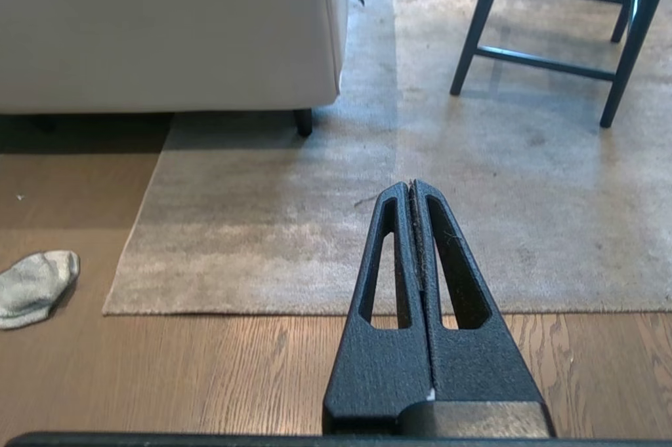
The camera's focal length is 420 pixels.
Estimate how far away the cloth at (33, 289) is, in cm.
76.9
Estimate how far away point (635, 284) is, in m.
0.792
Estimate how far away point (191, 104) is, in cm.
85.3
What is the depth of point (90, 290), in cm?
81.0
